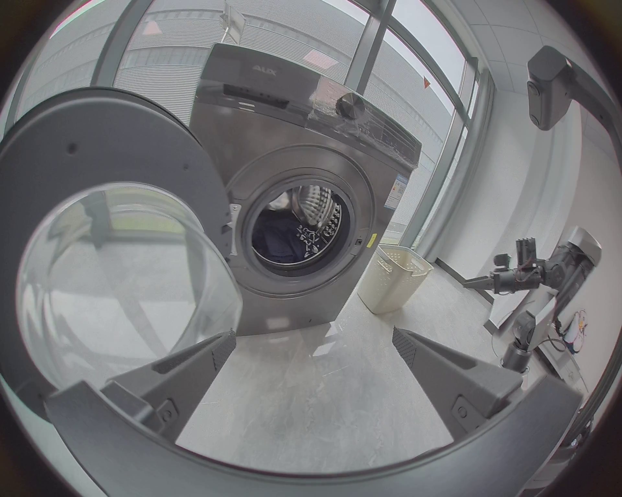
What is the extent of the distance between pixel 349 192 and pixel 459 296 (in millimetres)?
2007

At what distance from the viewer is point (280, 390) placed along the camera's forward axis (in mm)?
456

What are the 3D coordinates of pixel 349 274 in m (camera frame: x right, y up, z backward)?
(0.142, -0.101, -0.605)

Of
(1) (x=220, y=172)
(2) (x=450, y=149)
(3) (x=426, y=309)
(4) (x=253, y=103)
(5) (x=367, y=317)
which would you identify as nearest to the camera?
(4) (x=253, y=103)

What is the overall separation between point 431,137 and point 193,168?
207.1 cm

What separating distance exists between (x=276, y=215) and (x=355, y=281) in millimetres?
400

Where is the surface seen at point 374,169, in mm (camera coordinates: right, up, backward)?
(166, 203, -398)

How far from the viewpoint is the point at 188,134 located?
0.14 metres

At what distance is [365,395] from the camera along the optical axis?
0.50m

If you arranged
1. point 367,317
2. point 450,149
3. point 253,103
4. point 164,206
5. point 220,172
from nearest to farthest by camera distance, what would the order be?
point 164,206 → point 253,103 → point 220,172 → point 367,317 → point 450,149

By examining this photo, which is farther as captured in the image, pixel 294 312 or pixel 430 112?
pixel 430 112

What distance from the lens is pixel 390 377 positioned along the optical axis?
0.58m

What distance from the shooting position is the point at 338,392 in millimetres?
494

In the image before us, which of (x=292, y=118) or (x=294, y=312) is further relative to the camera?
(x=294, y=312)

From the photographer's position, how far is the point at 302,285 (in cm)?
54.3

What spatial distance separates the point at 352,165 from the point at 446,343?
1233 mm

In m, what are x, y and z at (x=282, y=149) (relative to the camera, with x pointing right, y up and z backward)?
(-0.056, 0.193, -0.299)

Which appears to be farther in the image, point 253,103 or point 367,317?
point 367,317

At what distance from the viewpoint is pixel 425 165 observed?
4.929 ft

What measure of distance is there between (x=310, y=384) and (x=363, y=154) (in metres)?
0.74

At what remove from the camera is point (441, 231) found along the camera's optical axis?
1863mm

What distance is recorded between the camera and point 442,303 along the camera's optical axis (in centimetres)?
123.8

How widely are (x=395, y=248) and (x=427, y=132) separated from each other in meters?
1.31
